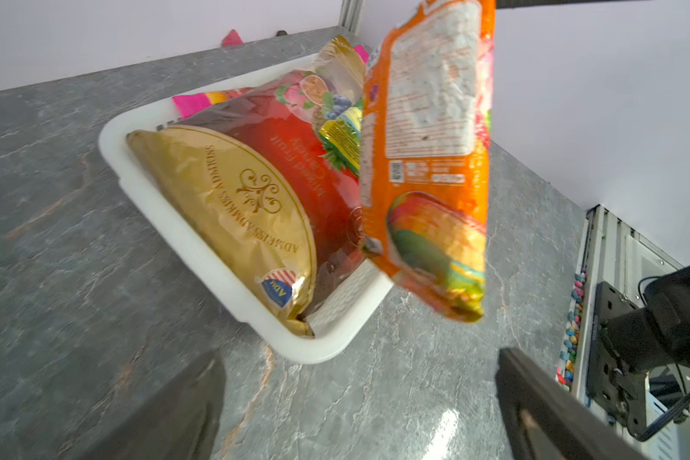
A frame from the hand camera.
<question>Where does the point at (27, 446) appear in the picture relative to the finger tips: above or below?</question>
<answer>Below.</answer>
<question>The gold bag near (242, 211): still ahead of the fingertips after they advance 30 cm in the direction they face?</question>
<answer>No.</answer>
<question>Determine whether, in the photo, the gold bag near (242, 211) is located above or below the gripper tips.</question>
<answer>Above.</answer>
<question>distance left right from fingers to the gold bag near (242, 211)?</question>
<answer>Left by 8.7 cm.</answer>
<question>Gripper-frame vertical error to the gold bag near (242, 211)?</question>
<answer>Down by 2.1 cm.</answer>
